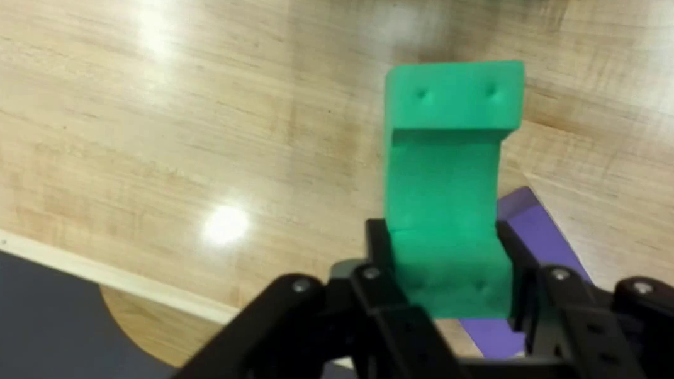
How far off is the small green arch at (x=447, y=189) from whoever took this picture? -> 15.1 cm
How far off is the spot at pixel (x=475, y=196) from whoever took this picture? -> 15.0 cm
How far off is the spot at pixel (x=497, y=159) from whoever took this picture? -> 14.8 cm
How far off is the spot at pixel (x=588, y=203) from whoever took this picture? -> 27.4 cm
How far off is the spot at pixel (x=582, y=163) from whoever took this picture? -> 26.9 cm
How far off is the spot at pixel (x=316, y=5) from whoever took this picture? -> 27.7 cm
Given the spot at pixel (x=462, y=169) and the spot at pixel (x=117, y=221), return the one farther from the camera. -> the spot at pixel (x=117, y=221)
